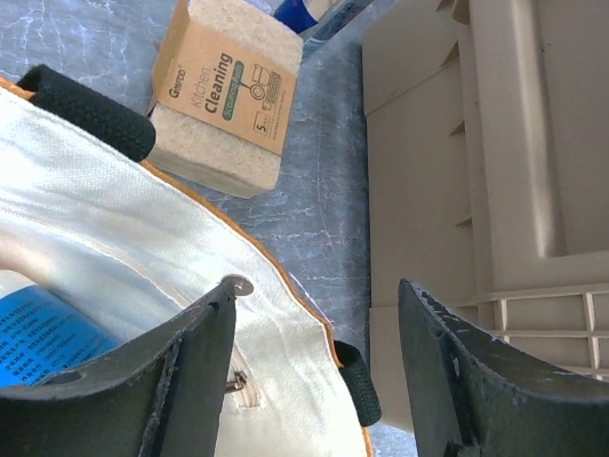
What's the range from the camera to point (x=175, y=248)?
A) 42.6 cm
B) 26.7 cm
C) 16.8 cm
C
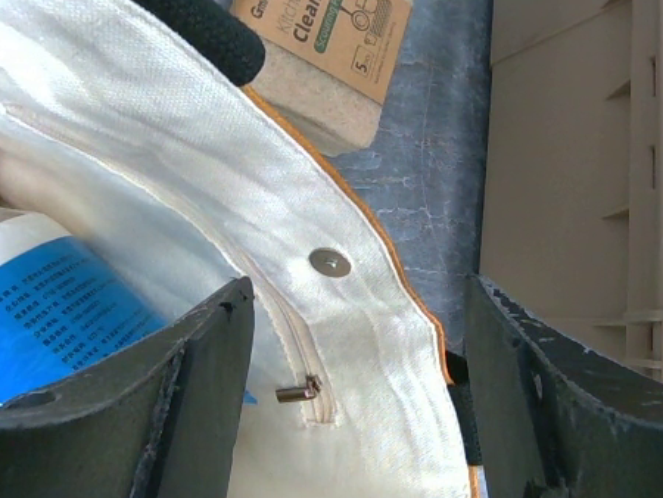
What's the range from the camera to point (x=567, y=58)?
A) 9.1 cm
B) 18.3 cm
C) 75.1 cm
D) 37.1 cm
D
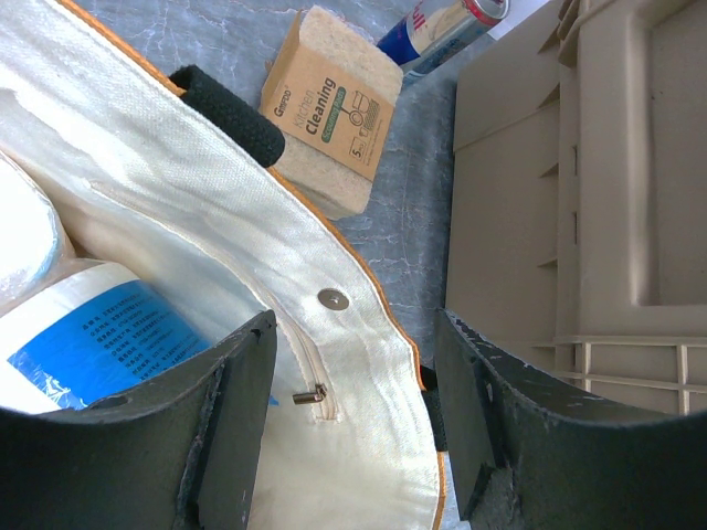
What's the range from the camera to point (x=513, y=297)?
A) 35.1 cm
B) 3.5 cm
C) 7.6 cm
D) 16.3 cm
A
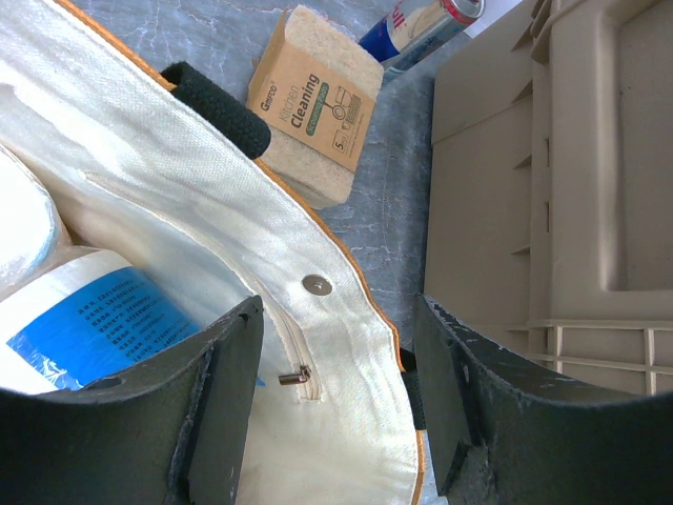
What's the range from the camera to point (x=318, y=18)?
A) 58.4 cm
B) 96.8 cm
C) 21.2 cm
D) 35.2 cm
D
